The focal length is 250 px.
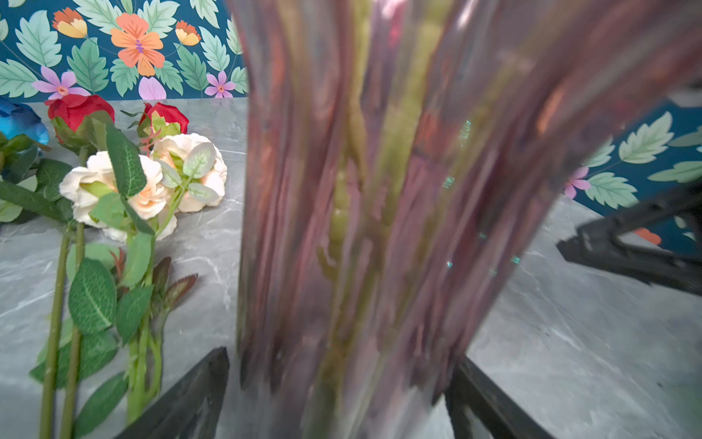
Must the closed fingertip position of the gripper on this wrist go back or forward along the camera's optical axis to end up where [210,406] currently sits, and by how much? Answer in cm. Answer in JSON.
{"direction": "back", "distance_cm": 2.5}

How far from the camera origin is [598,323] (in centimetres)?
23.4

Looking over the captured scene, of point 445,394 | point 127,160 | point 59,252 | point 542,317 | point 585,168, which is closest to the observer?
point 445,394

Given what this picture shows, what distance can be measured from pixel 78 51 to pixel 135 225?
458mm

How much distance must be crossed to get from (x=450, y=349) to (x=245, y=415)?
0.412ft

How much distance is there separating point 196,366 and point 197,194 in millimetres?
194

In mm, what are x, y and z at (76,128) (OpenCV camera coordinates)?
(-264, -90, 248)

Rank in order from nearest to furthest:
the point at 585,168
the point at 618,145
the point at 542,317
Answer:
the point at 542,317, the point at 618,145, the point at 585,168

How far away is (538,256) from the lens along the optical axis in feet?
0.956

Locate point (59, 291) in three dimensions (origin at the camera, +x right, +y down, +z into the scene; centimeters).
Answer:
(-20.2, 4.7, 17.8)

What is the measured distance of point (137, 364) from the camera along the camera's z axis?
0.483 ft

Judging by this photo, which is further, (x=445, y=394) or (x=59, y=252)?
(x=59, y=252)

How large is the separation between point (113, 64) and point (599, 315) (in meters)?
0.749

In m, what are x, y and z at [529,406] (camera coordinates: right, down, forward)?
(0.137, 0.121, 0.173)

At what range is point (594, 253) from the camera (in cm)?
12.8

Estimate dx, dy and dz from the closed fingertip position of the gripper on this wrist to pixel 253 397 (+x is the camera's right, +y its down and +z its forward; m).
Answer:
(-0.050, 0.048, 0.055)

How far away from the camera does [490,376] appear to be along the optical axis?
7.23 inches

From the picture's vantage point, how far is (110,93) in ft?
1.435

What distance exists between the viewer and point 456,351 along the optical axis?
118 millimetres

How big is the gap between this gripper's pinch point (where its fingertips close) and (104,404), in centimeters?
14.4

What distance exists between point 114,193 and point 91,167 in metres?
0.025

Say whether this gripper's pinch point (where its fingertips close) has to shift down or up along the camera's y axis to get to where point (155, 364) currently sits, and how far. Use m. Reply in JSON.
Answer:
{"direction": "down", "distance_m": 0.033}

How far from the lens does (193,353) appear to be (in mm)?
165

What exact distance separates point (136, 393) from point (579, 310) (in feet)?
1.215

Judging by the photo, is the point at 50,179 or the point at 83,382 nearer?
the point at 83,382

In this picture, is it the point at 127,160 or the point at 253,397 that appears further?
the point at 127,160

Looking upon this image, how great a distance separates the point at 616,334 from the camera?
229 mm
